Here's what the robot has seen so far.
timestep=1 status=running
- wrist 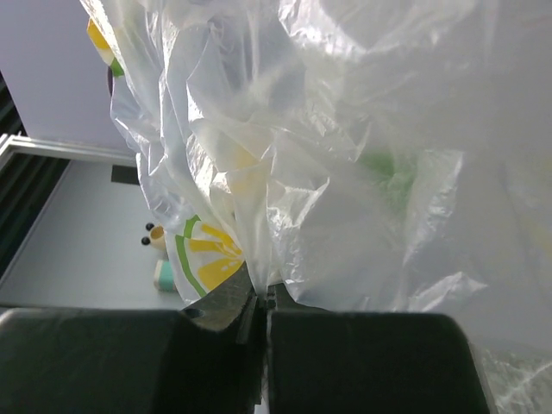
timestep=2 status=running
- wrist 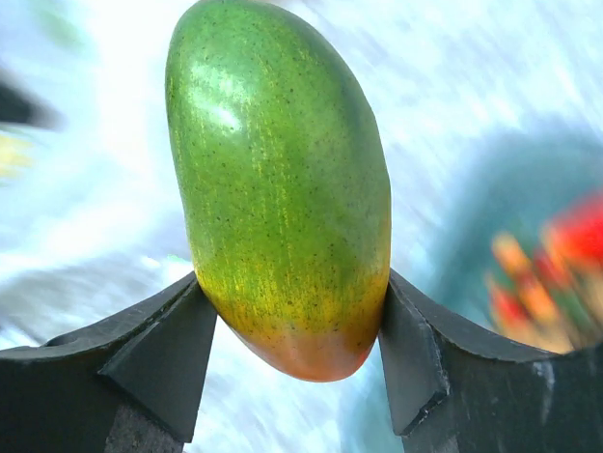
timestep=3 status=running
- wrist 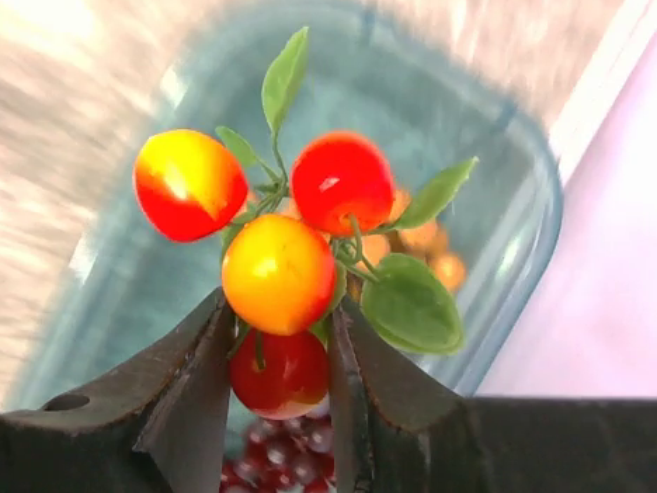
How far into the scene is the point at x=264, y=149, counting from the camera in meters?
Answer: About 0.38m
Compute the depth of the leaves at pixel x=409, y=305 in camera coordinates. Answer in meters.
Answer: About 0.17m
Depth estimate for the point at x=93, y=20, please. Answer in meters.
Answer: About 0.33m
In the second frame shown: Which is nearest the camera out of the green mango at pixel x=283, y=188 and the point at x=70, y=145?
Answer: The green mango at pixel x=283, y=188
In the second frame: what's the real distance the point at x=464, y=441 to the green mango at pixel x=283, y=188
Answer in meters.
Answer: About 0.06m
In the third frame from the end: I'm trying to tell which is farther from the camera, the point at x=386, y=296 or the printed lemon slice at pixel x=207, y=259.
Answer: The printed lemon slice at pixel x=207, y=259
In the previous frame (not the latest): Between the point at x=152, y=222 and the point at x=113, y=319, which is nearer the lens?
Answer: The point at x=113, y=319
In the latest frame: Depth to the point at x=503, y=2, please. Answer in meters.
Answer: About 0.39m
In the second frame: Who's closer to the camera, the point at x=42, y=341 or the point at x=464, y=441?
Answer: The point at x=464, y=441
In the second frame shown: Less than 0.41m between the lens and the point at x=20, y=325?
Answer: No
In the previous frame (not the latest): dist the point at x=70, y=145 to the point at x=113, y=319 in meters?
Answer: About 0.57m
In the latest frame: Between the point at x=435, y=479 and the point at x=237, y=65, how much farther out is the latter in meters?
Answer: About 0.31m
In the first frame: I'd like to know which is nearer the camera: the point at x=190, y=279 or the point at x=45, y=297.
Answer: The point at x=190, y=279
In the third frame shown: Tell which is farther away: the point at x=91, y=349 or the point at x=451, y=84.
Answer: The point at x=91, y=349
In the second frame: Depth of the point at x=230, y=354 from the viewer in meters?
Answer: About 0.45m
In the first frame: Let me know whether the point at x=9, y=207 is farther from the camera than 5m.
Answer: No
